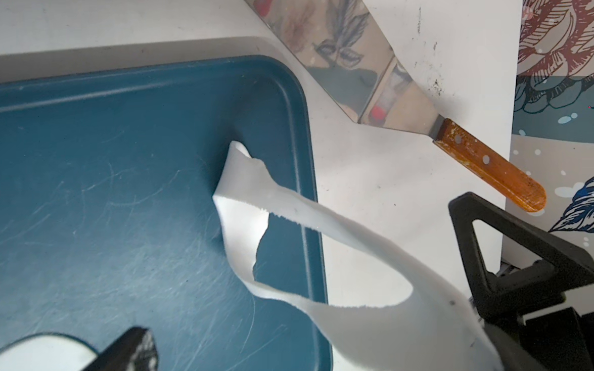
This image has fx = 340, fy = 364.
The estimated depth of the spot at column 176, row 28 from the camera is 7 inches.
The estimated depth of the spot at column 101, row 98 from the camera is 6 inches.
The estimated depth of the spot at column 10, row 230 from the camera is 6 inches.
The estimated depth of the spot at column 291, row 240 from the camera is 10 inches.
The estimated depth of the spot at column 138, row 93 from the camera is 7 inches.
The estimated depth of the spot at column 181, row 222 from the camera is 8 inches.
